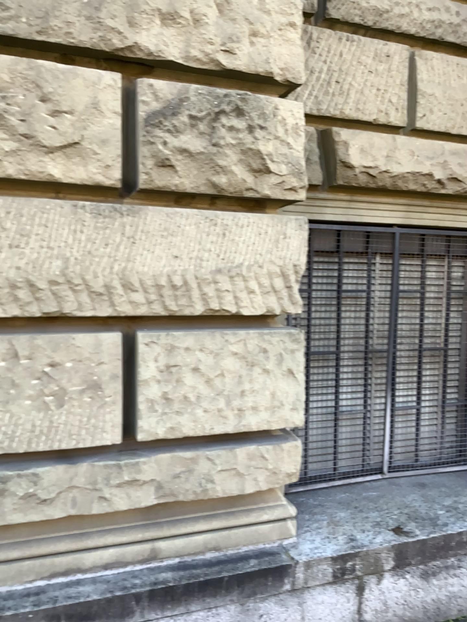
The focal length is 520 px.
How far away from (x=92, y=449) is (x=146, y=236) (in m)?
0.87

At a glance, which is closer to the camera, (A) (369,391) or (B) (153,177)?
(B) (153,177)

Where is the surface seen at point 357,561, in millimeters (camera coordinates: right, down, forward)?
(570, 1174, 2375)

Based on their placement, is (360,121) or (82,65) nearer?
(82,65)

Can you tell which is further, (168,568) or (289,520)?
(289,520)

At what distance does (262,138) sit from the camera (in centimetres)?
218

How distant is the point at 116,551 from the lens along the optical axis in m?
2.14

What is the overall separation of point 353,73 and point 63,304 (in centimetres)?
196

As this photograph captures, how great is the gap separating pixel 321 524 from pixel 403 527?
1.35 ft

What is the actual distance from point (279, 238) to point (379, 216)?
915mm

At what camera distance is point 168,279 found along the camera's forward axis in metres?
2.10

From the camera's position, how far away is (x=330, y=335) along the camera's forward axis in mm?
3127

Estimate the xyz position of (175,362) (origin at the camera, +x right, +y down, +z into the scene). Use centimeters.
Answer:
(-23, 24, 212)

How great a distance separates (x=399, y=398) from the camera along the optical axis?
333cm

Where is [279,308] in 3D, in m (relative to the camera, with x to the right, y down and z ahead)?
(0.21, 0.02, 2.27)

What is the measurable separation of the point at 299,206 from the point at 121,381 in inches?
46.3

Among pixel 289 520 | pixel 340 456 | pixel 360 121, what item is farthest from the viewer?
pixel 340 456

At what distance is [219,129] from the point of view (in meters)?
2.12

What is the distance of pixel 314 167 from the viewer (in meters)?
2.75

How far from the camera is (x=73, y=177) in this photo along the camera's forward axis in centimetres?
199

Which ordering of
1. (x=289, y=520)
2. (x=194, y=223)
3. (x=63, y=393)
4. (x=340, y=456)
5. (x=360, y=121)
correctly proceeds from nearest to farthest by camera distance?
(x=63, y=393) → (x=194, y=223) → (x=289, y=520) → (x=360, y=121) → (x=340, y=456)

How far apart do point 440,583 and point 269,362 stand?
1429mm

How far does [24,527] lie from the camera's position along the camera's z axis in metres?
2.02
